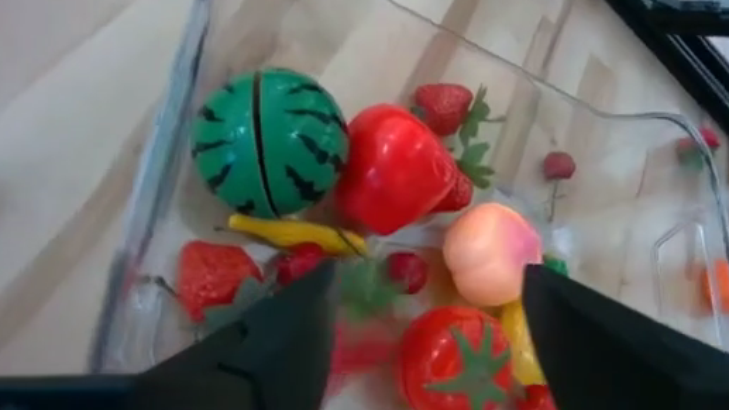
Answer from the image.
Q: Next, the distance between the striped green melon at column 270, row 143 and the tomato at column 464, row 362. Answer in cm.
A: 11.9
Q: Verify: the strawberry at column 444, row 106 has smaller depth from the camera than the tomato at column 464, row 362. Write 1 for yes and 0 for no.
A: 0
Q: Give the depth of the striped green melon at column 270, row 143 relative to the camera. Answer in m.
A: 0.167
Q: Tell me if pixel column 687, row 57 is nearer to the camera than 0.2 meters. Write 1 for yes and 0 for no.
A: 0
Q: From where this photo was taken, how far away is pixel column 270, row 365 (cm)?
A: 6.4
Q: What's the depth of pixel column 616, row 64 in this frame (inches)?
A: 16.3
